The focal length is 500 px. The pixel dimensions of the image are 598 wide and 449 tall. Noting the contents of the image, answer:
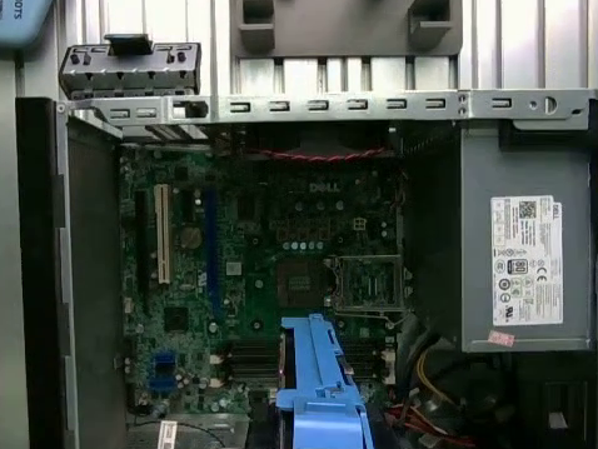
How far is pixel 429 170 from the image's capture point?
1.199 feet

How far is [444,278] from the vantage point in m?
0.332

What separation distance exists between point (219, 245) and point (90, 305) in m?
0.132

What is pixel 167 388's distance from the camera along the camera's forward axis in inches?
17.11

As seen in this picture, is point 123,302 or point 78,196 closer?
point 78,196

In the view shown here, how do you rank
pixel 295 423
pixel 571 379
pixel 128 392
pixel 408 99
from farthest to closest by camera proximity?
pixel 128 392 → pixel 571 379 → pixel 408 99 → pixel 295 423

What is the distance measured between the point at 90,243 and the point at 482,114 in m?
0.266

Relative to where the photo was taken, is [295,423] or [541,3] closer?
[295,423]

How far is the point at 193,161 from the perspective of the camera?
1.429 feet

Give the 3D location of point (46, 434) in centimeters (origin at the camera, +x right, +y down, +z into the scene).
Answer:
(-14.7, 12.3, 28.1)

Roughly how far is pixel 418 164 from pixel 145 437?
335 millimetres

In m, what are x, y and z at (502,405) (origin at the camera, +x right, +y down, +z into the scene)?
(0.183, 0.164, 0.445)

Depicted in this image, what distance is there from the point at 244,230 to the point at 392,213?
0.430ft

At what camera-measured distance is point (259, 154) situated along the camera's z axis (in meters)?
0.295

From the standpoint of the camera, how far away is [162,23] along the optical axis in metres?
0.452

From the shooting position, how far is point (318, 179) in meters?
0.438

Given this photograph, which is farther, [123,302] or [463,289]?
[123,302]

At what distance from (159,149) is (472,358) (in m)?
0.339

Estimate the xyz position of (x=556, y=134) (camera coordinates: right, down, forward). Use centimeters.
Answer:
(14.8, -5.2, 28.9)

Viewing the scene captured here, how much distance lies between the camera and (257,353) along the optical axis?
0.436 metres

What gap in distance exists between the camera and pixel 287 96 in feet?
0.919

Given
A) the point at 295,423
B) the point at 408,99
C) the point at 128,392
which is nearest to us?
the point at 295,423

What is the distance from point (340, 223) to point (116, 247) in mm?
198
